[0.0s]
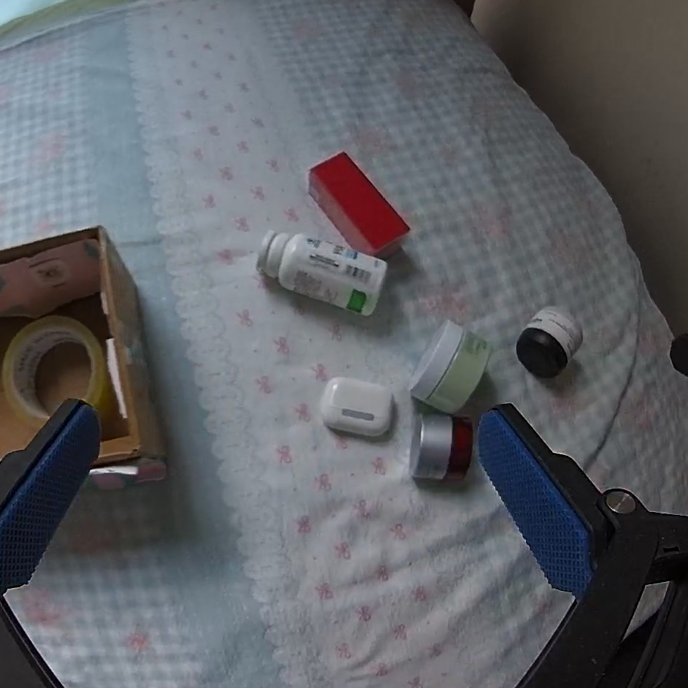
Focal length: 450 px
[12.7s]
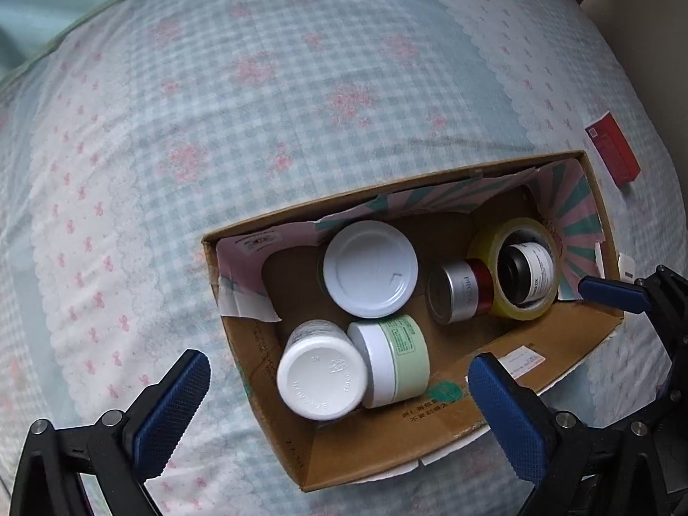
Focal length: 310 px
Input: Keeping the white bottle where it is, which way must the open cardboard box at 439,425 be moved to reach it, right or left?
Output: left
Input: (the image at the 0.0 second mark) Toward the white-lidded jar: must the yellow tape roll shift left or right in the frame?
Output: right
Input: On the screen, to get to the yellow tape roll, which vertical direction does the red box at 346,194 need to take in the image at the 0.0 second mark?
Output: down
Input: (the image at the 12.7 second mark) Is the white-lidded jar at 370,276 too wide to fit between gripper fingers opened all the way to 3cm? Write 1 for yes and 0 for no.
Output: 1
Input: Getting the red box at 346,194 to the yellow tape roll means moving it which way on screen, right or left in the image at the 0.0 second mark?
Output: left
